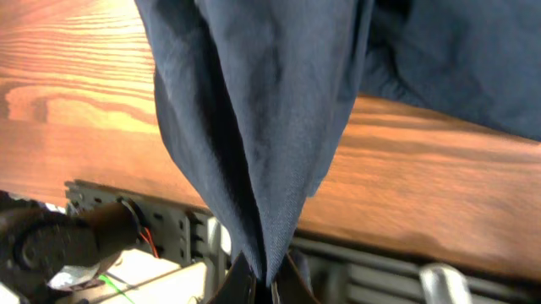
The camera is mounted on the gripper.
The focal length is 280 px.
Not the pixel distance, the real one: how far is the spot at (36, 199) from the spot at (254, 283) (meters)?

Straight line: 0.600 meters.

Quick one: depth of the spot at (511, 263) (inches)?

The depth is 8.0 inches.

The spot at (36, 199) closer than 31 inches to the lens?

yes

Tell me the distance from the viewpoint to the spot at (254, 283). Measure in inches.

It's roughly 2.5 inches from the lens.

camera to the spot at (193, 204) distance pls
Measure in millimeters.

Estimated at 331 millimeters.

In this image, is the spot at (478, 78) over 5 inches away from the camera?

yes

